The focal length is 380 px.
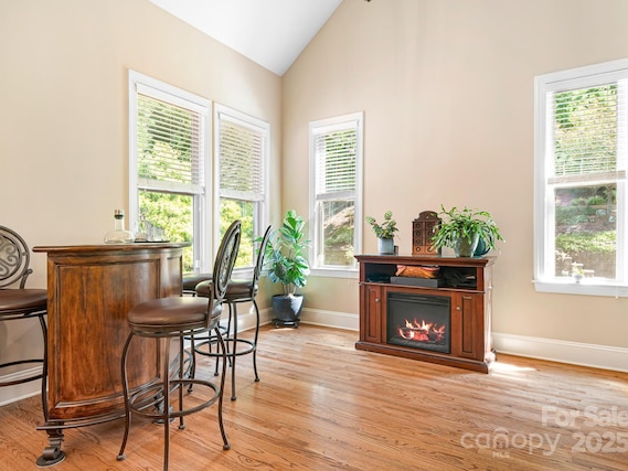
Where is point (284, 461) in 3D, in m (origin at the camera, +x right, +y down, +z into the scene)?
(-0.15, 1.14, 1.92)

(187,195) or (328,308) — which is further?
(328,308)

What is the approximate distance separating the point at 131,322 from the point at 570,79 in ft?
13.0

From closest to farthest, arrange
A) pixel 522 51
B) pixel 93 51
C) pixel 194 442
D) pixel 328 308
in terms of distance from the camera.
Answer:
pixel 194 442
pixel 93 51
pixel 522 51
pixel 328 308

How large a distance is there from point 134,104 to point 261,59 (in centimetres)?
196

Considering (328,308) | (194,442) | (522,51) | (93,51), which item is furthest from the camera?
(328,308)

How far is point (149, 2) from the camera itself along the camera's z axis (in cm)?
340

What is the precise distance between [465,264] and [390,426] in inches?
64.3

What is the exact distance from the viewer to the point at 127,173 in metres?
3.24

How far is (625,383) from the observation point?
3022mm

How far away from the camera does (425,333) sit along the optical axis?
358cm

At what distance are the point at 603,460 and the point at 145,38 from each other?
14.3ft

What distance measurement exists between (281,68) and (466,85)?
232cm

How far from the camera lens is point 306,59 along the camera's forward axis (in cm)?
492

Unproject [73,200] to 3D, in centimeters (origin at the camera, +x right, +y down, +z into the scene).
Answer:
(-184, -27, 288)

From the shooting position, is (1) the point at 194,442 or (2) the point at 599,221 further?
(2) the point at 599,221

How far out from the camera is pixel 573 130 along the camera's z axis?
3.50 meters

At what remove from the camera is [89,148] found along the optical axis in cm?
299

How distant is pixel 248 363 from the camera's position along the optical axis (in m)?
3.39

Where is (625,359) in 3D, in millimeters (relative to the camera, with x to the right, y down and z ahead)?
(2589, 1030, 3278)

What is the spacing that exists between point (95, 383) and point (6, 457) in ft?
1.80

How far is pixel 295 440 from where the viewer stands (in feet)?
6.95

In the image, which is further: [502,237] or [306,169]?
[306,169]
